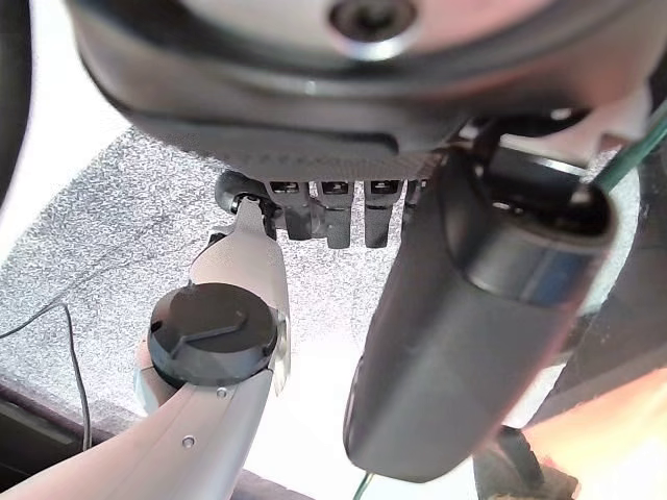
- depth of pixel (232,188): 51.6 centimetres
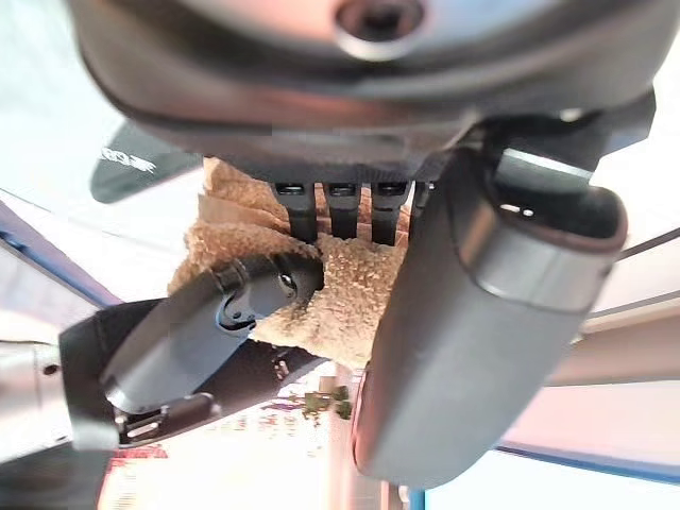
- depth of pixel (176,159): 43.0 centimetres
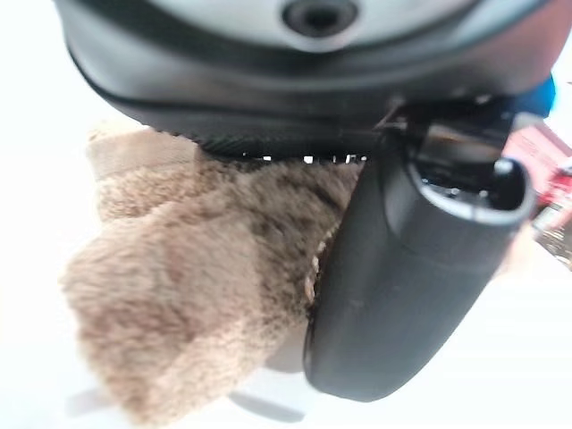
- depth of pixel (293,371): 9.8 centimetres
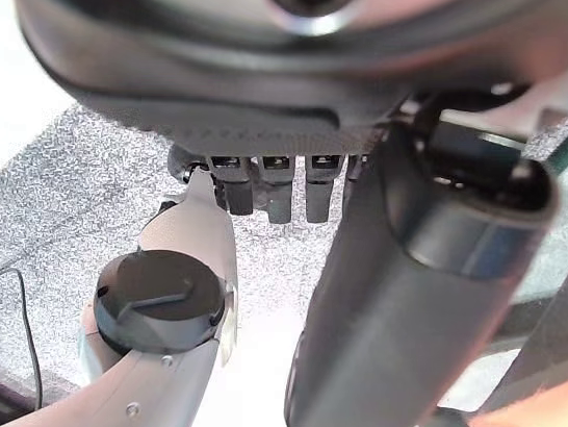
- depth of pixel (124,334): 18.7 centimetres
